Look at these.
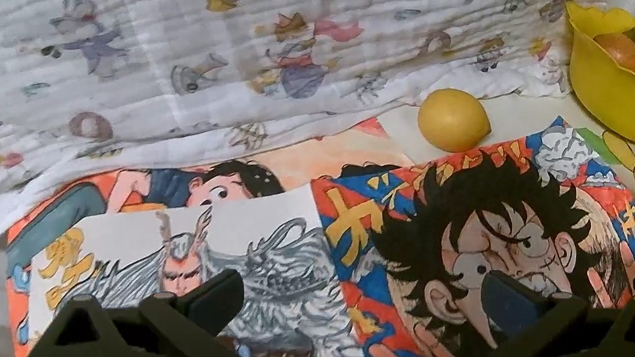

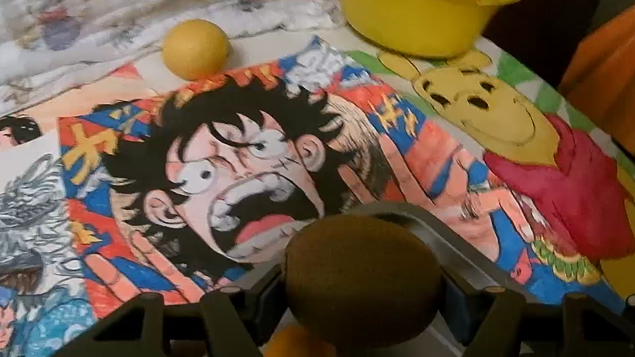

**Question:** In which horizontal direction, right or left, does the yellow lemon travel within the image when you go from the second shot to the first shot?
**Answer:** right

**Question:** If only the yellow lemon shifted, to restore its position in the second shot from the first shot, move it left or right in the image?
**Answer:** left

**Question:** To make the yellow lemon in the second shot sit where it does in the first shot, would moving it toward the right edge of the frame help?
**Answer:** yes

